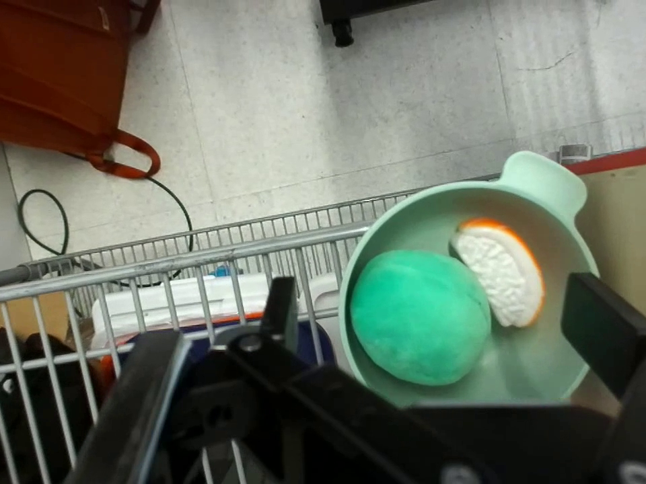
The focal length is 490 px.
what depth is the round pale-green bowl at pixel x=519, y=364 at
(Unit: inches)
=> 9.6 in
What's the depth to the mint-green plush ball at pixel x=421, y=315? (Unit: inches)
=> 8.2 in
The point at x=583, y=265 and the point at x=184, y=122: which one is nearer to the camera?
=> the point at x=583, y=265
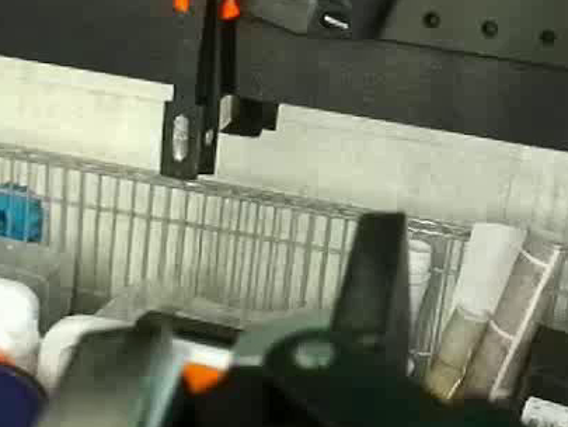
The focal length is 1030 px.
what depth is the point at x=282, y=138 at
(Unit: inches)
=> 49.6 in
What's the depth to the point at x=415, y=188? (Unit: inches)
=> 48.6 in
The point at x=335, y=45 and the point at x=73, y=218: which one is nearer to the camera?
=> the point at x=335, y=45
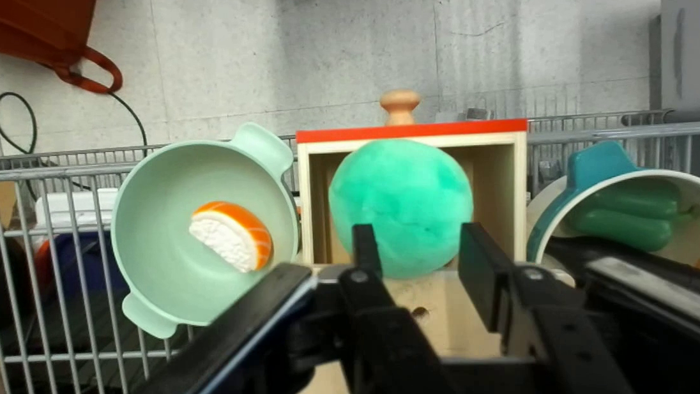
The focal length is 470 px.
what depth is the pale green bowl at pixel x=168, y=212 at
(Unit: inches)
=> 12.6 in
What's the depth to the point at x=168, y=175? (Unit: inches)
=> 12.0 in
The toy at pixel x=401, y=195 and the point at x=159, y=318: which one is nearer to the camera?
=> the toy at pixel x=401, y=195
